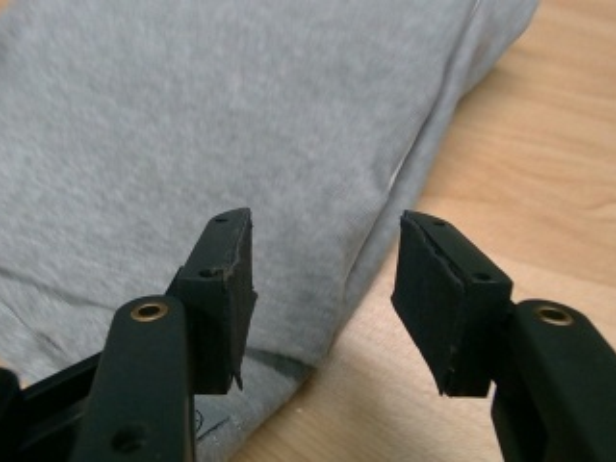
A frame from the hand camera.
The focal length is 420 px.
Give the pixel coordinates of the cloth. (126,124)
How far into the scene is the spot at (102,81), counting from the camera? 168mm or so.
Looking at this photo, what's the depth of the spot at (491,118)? About 189mm.
